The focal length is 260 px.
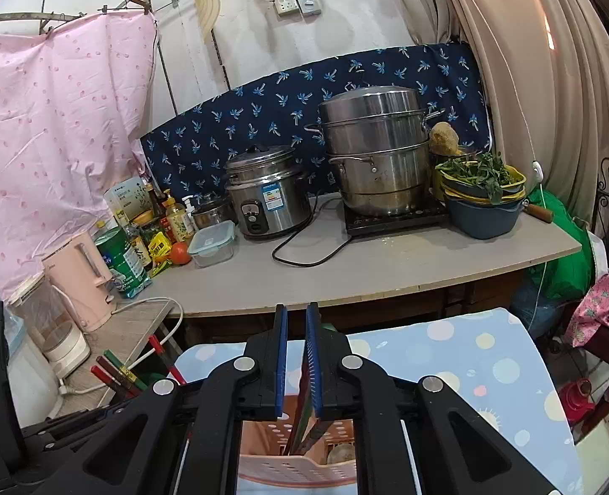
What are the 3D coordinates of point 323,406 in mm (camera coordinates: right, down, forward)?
(6, 45, 64)

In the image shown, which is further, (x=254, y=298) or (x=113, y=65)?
(x=113, y=65)

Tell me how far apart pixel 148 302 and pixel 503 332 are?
0.786m

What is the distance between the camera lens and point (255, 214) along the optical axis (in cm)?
74.8

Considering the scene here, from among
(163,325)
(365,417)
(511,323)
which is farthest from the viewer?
(163,325)

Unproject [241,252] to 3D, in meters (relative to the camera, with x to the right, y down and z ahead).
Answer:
(-0.191, 0.015, 0.780)

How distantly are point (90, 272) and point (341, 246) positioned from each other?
675 millimetres

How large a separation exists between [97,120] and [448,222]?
125.3cm

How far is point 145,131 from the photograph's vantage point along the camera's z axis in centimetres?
98.6

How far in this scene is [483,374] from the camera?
0.917 ft

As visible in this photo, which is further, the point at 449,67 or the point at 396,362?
the point at 449,67

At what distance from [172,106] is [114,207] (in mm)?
534

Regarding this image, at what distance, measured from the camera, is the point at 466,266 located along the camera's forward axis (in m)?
0.464

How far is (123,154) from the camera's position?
2.792 ft

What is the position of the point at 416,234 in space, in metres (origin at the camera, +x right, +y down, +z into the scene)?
(0.287, -0.033, 0.626)

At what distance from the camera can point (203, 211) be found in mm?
942

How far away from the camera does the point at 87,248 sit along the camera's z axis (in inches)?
19.35

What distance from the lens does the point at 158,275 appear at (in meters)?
0.781

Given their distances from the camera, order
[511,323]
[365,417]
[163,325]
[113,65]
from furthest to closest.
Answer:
[113,65]
[163,325]
[511,323]
[365,417]

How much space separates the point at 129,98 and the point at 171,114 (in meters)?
0.231

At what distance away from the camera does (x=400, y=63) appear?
2.389 feet

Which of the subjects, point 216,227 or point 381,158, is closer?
point 381,158

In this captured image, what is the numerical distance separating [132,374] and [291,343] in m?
0.322
